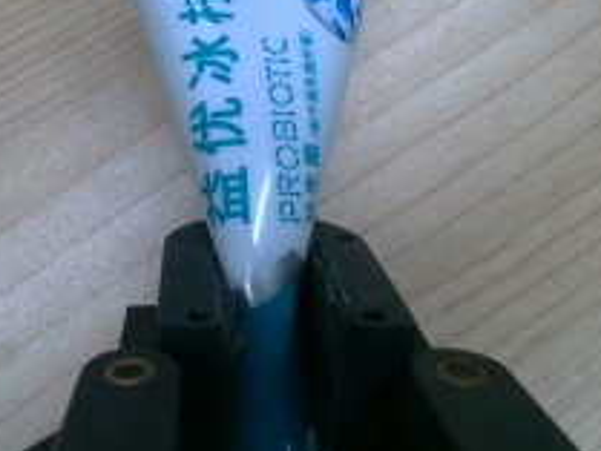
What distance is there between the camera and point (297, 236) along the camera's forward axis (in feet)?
0.29

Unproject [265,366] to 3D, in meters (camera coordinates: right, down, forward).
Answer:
(-0.005, 0.019, 0.086)

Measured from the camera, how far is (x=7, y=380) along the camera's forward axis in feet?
0.37

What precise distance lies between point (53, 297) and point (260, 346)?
51 millimetres

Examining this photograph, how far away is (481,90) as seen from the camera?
13.2 cm

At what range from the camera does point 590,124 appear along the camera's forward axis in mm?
135

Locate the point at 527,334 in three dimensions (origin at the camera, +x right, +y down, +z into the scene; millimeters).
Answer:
(43, 21, 129)

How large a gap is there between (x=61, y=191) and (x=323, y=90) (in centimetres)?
6.0

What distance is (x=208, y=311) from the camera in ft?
0.26

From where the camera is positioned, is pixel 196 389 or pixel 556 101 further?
pixel 556 101

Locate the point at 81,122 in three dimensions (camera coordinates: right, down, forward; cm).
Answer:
(-4.4, -2.1, 12.0)

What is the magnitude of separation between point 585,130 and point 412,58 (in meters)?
0.04

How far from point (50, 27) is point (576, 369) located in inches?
4.87

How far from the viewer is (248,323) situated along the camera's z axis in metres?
0.09

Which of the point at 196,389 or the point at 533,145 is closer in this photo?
the point at 196,389

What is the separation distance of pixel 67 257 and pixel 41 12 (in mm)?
50

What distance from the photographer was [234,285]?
0.09m

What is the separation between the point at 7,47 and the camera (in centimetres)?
11.8

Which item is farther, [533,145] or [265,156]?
[533,145]

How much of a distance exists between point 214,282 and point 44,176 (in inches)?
2.13

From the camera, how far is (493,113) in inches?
5.21
